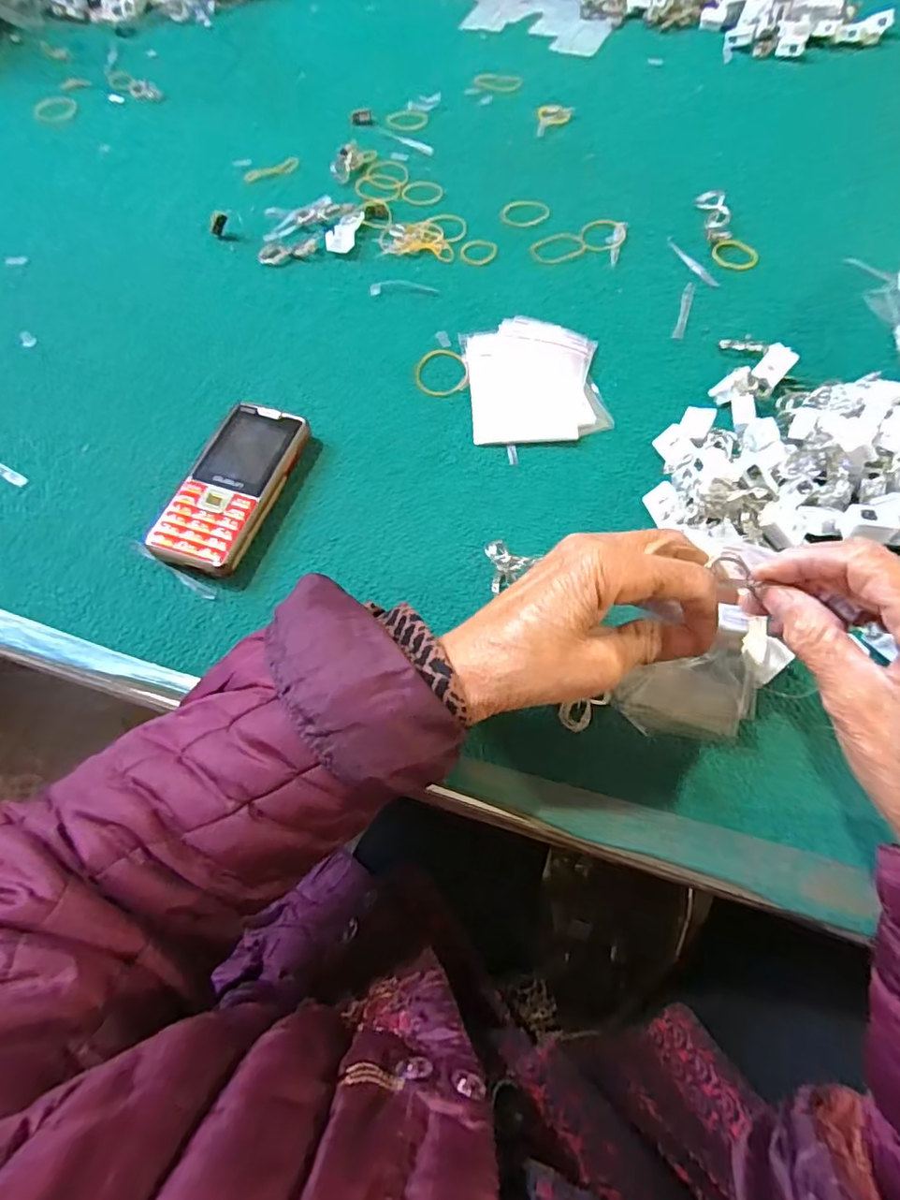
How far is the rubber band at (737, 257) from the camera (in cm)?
49.2
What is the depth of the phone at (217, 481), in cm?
37.5
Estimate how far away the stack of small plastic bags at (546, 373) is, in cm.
42.3
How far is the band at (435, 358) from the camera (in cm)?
43.1
